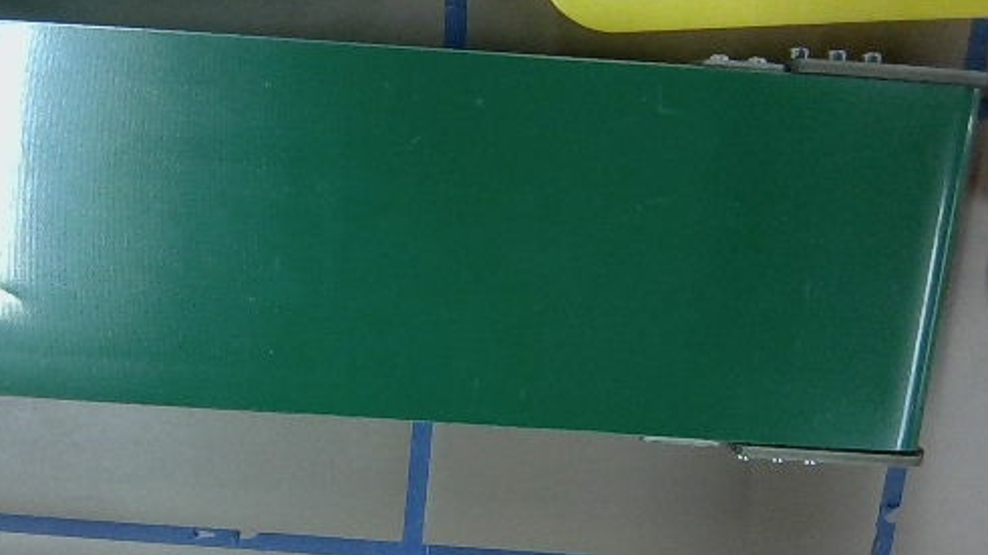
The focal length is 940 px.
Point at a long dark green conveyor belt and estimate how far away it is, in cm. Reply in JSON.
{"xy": [13, 208], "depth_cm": 37.5}
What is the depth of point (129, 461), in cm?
47.0
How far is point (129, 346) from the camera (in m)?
0.39
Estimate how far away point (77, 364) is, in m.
0.39
